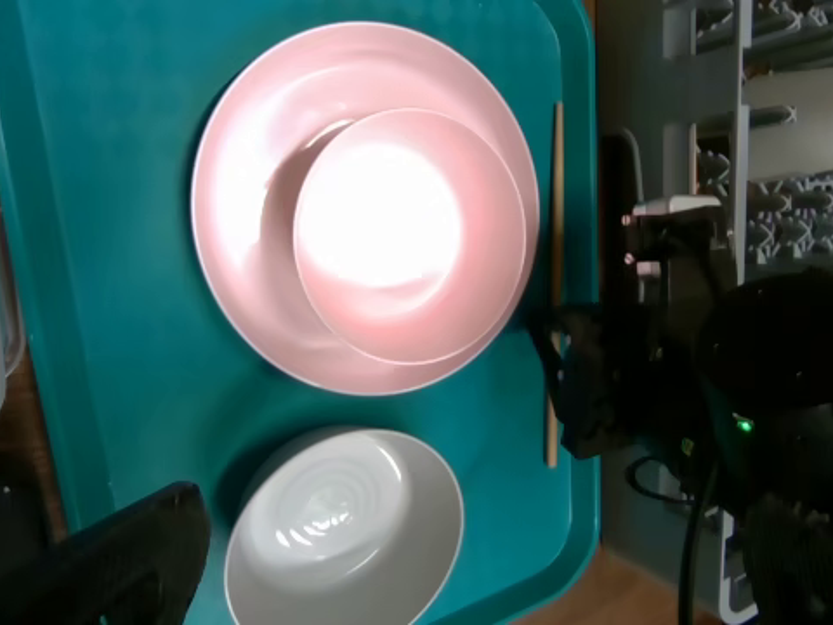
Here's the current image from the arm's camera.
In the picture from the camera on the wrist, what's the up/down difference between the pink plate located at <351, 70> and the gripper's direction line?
Up: 5.8 centimetres.
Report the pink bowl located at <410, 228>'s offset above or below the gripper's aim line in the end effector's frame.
Down: 2.2 centimetres.
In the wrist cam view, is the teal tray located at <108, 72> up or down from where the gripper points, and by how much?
Up: 6.0 centimetres.
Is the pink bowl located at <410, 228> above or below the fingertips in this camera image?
Above.
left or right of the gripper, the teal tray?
Left.
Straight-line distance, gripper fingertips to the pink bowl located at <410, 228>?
About 23.2 centimetres.
